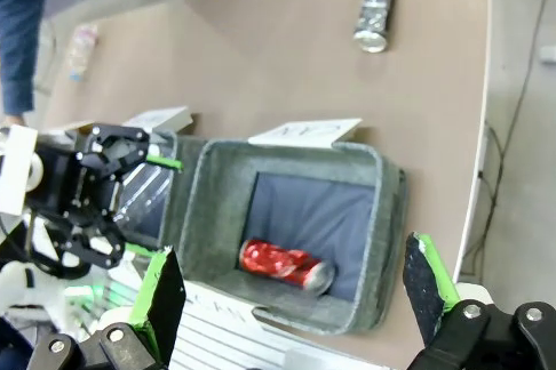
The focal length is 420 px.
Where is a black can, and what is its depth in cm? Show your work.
Position in the image: (374, 11)
Opposite edges: (360, 10), (390, 15)
Span in the image = sqrt((390 - 360)^2 + (15 - 10)^2) = 30 px
Real span: about 4.5 cm
Depth = focal length * real span / span in the image = 420 * 4.5 / 30 = 63.0 cm
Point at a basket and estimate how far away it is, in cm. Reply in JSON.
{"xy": [206, 206], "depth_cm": 62.9}
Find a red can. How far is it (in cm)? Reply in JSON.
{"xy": [282, 264], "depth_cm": 55.3}
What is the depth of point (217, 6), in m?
0.838
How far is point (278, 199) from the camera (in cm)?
63.5
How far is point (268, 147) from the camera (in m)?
0.601
